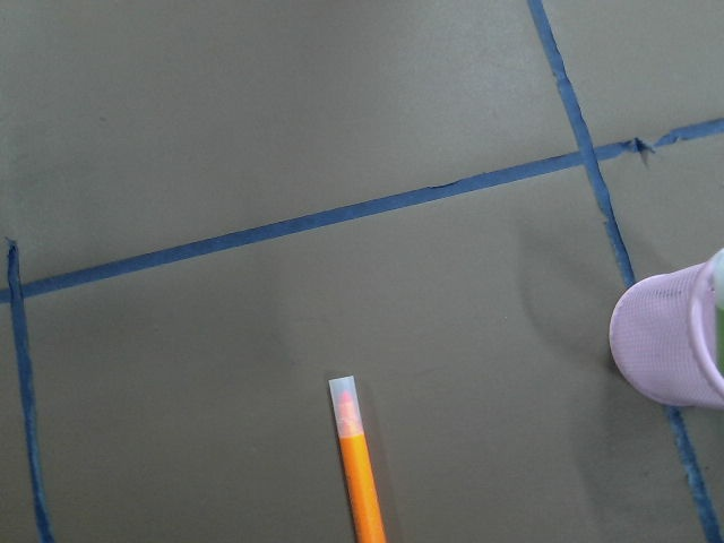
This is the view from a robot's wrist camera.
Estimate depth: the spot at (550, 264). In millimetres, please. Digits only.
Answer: 346
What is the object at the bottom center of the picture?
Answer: It looks like an orange marker with a clear cap.
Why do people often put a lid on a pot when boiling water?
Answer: A lid traps heat, so the water boils sooner.
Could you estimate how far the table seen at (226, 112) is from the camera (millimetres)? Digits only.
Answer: 375
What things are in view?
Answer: An orange marker, a pink mesh-like container and strips of blue tape on a grey-brown surface.
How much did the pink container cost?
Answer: I can't tell its price from the photo.
